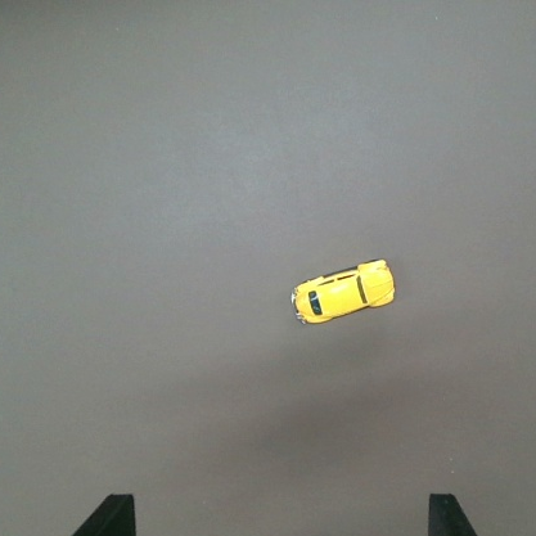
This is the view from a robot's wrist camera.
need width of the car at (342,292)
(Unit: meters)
0.043 m
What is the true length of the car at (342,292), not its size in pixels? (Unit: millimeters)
108 mm
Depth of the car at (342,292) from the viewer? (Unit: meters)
0.514 m
